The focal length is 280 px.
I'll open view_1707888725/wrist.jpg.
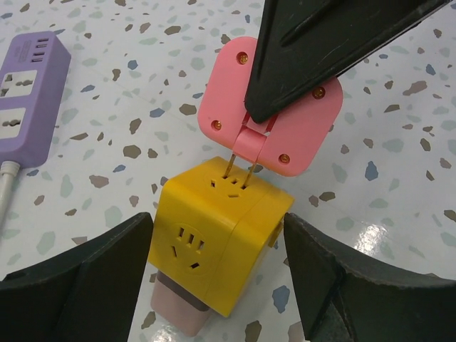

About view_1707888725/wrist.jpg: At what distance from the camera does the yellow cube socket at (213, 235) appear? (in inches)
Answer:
5.3 in.
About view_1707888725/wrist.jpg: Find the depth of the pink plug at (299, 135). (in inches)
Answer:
5.2 in.
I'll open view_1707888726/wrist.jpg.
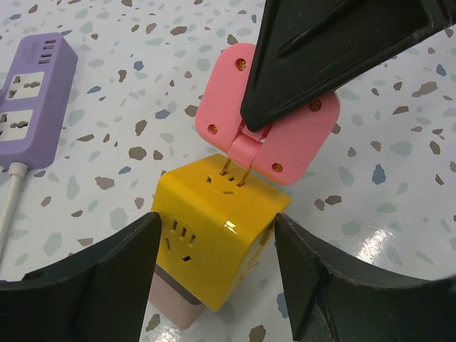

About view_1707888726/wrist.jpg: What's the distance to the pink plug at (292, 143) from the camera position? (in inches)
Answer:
5.2 in.
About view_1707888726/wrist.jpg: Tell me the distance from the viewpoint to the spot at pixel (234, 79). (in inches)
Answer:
5.3 in.
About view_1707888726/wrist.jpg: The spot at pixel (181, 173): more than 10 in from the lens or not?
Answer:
No.
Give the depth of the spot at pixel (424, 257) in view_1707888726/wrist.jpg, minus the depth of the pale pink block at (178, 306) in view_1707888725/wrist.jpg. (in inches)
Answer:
1.4 in.
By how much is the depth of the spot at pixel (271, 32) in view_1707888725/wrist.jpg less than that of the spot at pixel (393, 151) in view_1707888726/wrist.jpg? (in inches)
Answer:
5.3 in.
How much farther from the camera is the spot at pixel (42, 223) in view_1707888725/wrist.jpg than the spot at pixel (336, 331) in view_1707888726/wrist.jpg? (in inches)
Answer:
6.9 in.
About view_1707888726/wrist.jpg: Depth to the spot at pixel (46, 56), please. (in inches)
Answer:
11.7 in.
